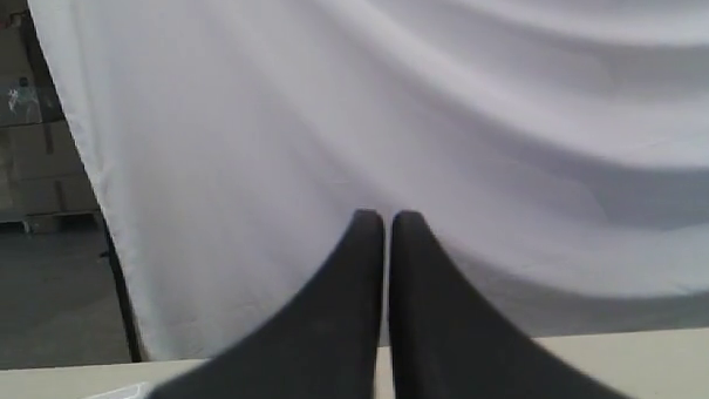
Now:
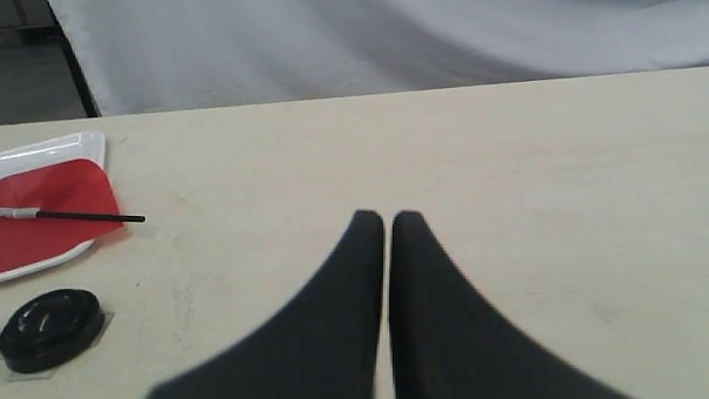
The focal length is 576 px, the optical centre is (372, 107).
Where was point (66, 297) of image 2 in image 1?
out of view
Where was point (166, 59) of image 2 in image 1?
[207, 273]
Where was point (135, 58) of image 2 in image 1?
[177, 272]
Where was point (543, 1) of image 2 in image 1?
[563, 224]
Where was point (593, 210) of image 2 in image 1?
out of view
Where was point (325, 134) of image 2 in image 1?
hidden
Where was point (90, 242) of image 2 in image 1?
out of view
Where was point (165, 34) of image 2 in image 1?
[208, 250]
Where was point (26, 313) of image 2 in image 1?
out of view
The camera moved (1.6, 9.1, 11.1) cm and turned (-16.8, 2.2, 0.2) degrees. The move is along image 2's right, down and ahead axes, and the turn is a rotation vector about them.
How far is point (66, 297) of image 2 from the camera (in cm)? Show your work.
In image 1: out of view, so can't triangulate
Estimated depth ≈ 41.8 cm
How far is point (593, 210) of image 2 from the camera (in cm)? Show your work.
In image 1: out of view, so can't triangulate
Estimated depth ≈ 46.1 cm
